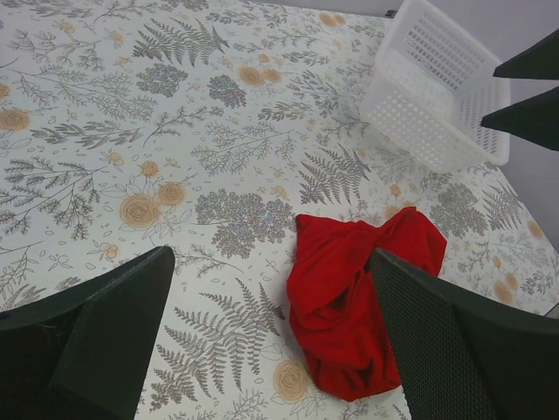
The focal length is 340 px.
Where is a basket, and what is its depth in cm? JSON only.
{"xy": [433, 87], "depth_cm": 75.2}
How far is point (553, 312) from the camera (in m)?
0.58
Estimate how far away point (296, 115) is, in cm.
53.3
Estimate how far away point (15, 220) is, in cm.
31.3
